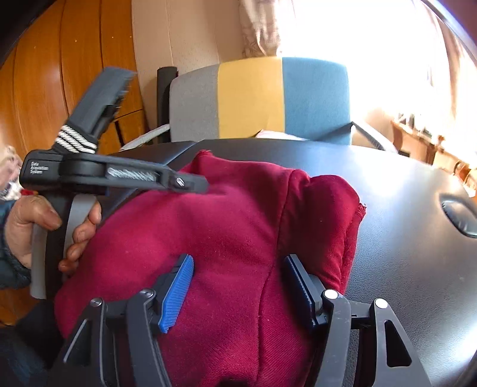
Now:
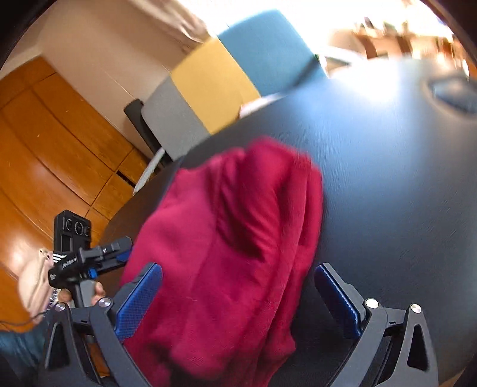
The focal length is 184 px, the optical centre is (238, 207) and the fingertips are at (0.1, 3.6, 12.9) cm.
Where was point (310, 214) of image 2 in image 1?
[349, 258]
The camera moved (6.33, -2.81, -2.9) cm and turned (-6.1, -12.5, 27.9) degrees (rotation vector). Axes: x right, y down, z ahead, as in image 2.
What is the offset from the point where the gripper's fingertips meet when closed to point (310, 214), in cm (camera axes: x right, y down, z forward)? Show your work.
In image 1: (349, 258)
Lens distortion: too large to triangulate
Estimated depth ≈ 14.6 cm
Right of the camera ≈ 6.1 cm
Down from the camera ≈ 0.6 cm
From the fingertips = (right, down, depth) − fingertips = (6.1, 0.6, 14.6) − (0.1, 3.6, 12.9) = (6.0, -3.0, 1.7) cm
Would closing now pinch that exact spot? no
